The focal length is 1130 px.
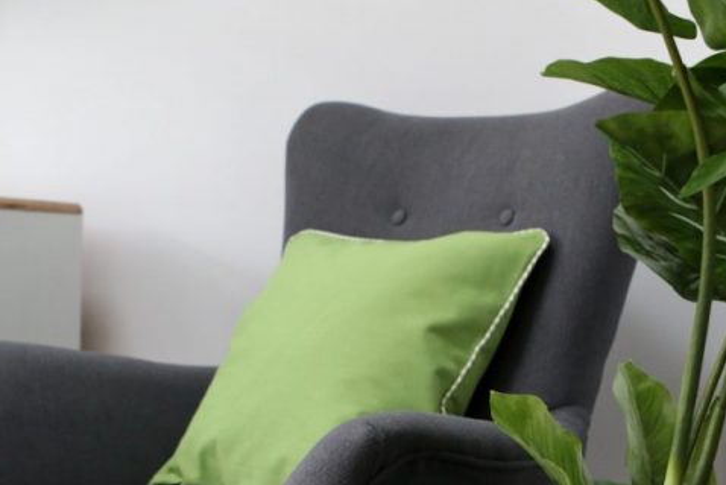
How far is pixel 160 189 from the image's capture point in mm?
2078

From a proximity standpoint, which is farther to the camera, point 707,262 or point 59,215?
point 59,215

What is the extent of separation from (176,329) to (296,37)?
561mm

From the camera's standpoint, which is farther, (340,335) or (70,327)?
(70,327)

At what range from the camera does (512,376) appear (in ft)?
4.54

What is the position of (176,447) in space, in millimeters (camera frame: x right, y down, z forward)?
(-253, 280, 1561)

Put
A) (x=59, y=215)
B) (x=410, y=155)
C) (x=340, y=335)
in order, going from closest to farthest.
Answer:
1. (x=340, y=335)
2. (x=410, y=155)
3. (x=59, y=215)

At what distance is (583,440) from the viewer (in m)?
1.35

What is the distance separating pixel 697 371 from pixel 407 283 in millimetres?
654

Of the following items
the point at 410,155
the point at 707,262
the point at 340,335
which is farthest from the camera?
the point at 410,155

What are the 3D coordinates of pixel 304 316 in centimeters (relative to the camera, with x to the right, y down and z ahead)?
(-7, 9, 143)

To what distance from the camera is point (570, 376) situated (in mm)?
1339

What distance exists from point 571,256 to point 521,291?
8 centimetres

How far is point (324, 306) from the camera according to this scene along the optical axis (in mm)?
1421

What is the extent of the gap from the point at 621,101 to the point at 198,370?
700 millimetres

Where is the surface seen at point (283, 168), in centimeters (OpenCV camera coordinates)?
(-14, -13, 199)

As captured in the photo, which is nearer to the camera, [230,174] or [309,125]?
[309,125]

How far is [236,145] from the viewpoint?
2018 mm

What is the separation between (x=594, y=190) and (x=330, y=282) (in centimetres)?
35

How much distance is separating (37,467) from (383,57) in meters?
0.87

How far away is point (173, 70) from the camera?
2.07m

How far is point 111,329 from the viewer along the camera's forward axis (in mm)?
2109

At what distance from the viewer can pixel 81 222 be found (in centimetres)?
198
